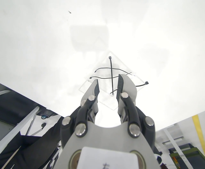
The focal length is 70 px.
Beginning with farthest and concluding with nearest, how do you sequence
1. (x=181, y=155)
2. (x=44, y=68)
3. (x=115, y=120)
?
1. (x=181, y=155)
2. (x=115, y=120)
3. (x=44, y=68)

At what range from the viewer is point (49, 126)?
131.7 centimetres

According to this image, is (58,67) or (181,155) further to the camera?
(181,155)

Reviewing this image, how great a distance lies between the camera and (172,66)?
164mm

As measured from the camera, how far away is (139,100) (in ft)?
0.694

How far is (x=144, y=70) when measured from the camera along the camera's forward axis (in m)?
0.167

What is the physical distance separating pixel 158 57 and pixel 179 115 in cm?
23.9

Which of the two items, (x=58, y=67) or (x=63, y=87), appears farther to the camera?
(x=63, y=87)

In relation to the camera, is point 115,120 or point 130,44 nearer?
point 130,44

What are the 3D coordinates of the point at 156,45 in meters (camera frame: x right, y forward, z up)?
(0.094, 0.142, 0.068)

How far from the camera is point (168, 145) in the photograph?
178.6 cm

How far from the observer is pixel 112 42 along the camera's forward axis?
0.452ft

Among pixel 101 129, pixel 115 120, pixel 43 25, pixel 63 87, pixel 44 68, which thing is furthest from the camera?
pixel 115 120

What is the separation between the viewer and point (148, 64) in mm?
160

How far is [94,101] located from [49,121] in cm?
170.1

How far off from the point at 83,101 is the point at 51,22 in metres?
0.145

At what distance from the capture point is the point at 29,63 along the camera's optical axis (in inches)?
5.98

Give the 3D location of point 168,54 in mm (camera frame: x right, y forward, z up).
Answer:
(127, 151, 51)

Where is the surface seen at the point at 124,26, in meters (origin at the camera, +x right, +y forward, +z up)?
(0.029, 0.126, 0.094)

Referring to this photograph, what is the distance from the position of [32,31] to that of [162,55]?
25.2 cm

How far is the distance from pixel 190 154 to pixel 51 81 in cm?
316.9

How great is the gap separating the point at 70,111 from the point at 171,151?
3.147 metres

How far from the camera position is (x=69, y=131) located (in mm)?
61
